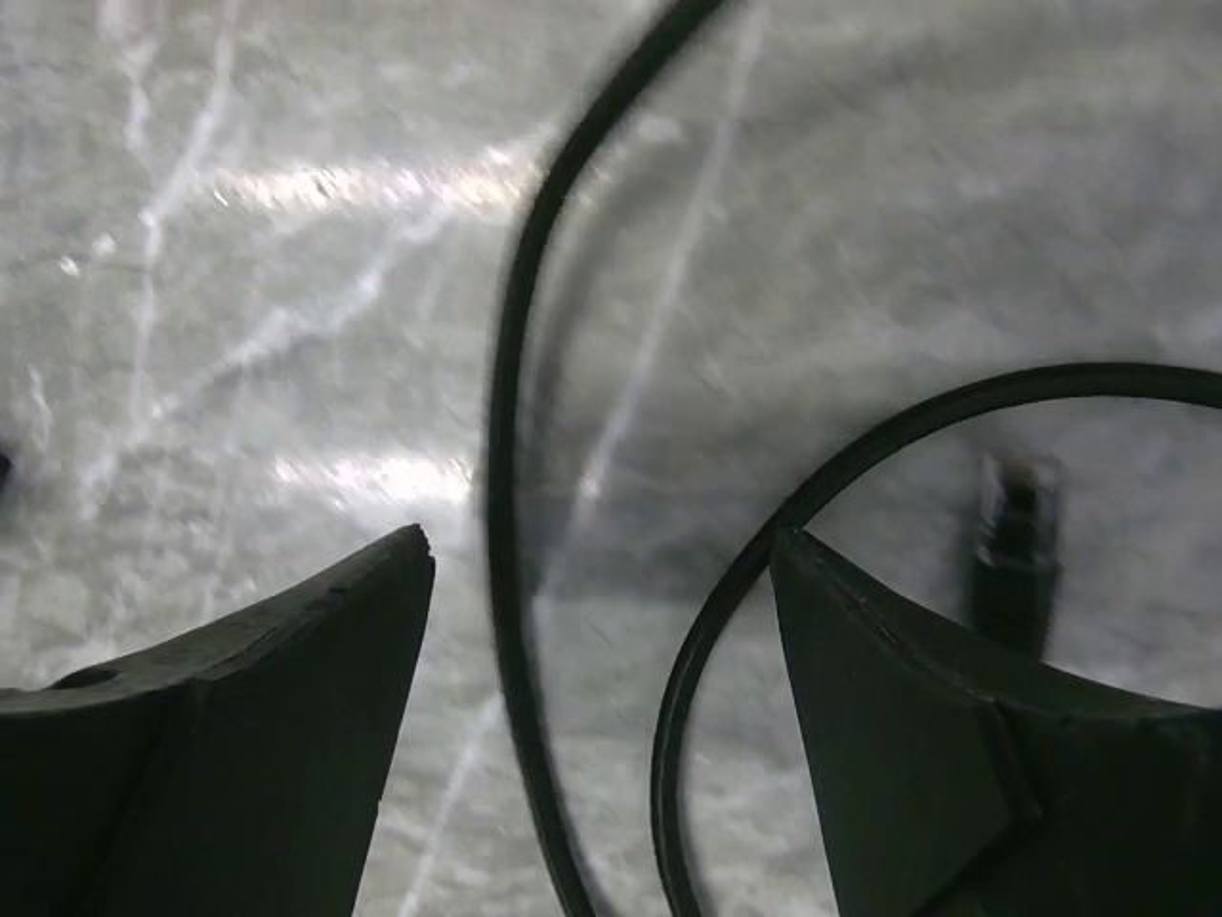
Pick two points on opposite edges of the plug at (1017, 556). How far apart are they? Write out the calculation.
Real size ≈ 1.6 cm
Opposite edges: (974, 550), (1058, 562)
Apparent size = sqrt((1058 - 974)^2 + (562 - 550)^2) = 85 px
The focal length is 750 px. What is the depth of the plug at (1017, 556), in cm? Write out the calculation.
Depth = focal length * real size / apparent size = 750 * 1.6 / 85 = 14.1 cm
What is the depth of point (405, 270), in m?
0.152
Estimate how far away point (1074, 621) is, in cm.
15.2
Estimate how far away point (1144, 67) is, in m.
0.123
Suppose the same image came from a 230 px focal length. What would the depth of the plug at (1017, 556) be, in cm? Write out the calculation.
Depth = focal length * real size / apparent size = 230 * 1.6 / 85 = 4.3 cm
